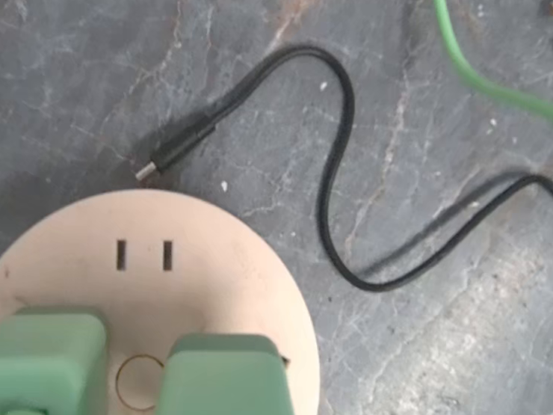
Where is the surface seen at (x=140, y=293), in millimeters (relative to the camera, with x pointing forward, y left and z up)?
(135, 38, -22)

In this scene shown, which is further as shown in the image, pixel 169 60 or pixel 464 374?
pixel 464 374

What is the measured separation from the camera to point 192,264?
0.452 ft

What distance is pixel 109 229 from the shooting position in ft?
0.438

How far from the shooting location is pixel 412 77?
180 mm

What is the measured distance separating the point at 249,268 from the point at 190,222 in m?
0.021

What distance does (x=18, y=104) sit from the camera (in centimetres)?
15.5

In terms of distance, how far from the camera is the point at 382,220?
0.586 feet

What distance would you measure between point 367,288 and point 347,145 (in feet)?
0.150

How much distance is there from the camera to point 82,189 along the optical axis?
0.159m

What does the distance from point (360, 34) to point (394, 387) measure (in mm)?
115

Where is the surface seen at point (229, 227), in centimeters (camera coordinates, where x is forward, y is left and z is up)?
(13.9, 1.4, -0.5)

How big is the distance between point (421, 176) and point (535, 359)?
0.242 feet

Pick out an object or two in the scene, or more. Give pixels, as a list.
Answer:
- green plug (224, 410)

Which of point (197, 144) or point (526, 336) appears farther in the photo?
point (526, 336)

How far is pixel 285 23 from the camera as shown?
0.171 metres

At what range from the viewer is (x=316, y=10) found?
17.3 cm
